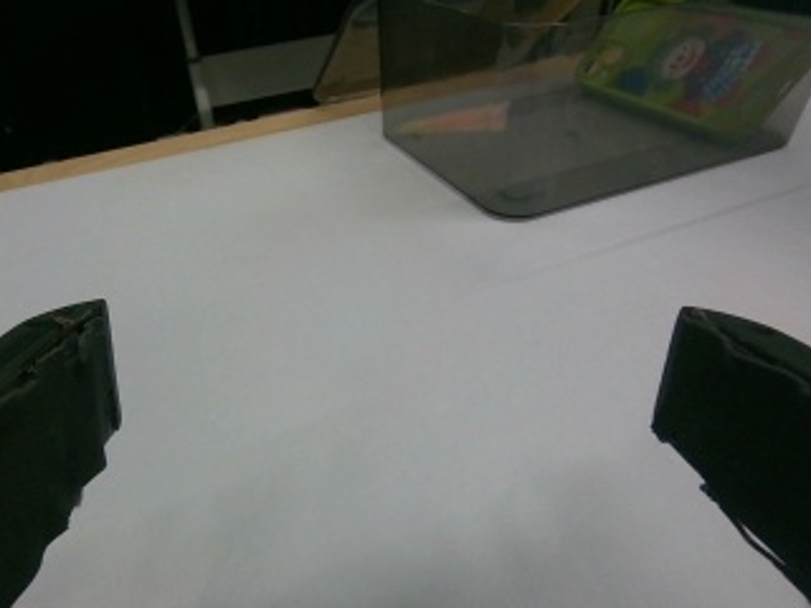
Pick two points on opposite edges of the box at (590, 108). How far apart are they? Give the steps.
True span ~ 25.4 cm
Edge pixels: (383, 108), (802, 108)
Apparent span = 802 - 383 = 419 px
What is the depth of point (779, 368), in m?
0.068
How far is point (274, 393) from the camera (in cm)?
21.4
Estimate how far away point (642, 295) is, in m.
0.243
